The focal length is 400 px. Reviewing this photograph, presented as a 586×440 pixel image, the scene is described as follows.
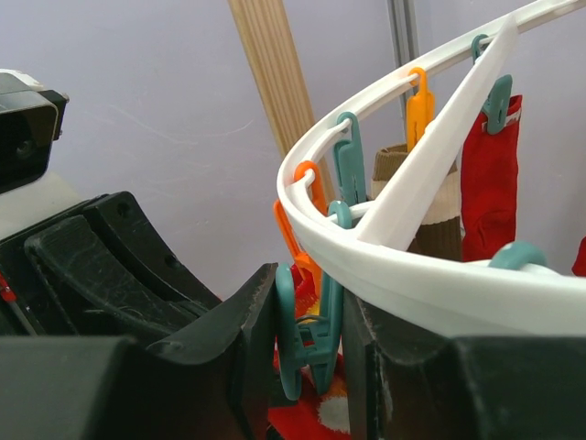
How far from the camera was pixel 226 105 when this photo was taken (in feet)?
2.006

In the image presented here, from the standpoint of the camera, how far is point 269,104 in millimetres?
401

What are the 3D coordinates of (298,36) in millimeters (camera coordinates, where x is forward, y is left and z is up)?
(599, -8, 277)

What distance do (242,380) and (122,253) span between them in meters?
0.124

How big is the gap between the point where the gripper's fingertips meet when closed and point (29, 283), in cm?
10.6

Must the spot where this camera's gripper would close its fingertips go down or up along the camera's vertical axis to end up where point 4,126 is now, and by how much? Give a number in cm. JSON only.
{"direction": "up", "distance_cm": 5.4}

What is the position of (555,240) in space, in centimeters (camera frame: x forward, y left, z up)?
(53.9, -37.3, -2.9)

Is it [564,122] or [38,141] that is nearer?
[38,141]

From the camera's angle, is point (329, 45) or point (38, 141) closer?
point (38, 141)

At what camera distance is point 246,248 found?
74.3cm

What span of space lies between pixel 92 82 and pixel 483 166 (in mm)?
518

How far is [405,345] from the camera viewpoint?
2.90 inches

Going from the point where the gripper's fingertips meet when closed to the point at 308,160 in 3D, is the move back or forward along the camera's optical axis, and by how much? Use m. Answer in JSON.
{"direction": "forward", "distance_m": 0.031}

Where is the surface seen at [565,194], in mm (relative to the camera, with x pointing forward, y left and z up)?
(495, -356, 33)

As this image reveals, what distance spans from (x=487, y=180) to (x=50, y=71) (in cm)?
54.2

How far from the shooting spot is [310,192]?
0.158 metres

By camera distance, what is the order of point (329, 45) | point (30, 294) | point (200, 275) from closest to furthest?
1. point (30, 294)
2. point (329, 45)
3. point (200, 275)

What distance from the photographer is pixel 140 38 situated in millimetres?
534

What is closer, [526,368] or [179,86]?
[526,368]

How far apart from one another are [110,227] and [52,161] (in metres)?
0.477

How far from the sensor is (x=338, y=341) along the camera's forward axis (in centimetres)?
12.8

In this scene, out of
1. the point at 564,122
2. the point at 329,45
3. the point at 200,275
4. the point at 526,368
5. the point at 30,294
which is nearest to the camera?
the point at 526,368

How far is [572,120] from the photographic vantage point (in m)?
0.441

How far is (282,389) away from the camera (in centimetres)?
14.1

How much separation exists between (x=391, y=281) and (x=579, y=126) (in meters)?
0.479

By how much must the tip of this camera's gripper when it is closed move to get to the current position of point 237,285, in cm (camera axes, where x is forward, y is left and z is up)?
(62.5, 11.1, -10.7)

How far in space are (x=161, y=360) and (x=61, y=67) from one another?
1.946 ft
